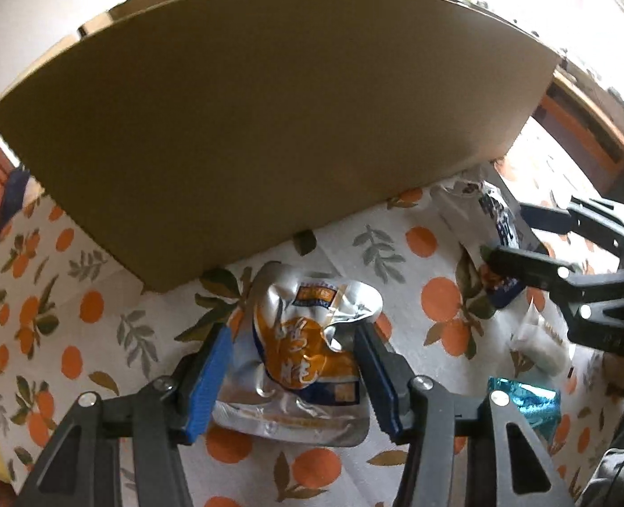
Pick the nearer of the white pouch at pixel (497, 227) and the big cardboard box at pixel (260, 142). the big cardboard box
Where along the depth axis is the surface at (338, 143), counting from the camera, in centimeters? 8.9 centimeters
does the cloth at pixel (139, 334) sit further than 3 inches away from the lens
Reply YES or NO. YES
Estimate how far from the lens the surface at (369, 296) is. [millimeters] 119 millimeters
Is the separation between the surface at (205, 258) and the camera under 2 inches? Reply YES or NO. NO
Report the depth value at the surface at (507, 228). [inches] 5.3 inches
